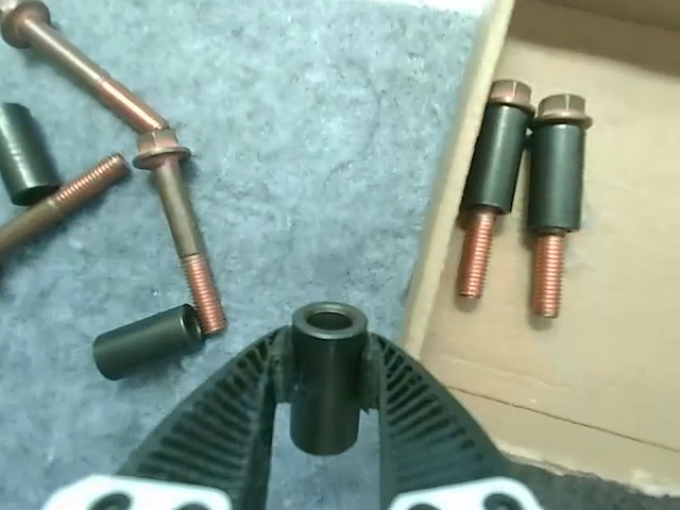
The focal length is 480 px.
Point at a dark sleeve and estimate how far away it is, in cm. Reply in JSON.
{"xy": [324, 397], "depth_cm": 11.1}
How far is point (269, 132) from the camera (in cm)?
18.5
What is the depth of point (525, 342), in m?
0.174
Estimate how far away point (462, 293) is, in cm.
17.0
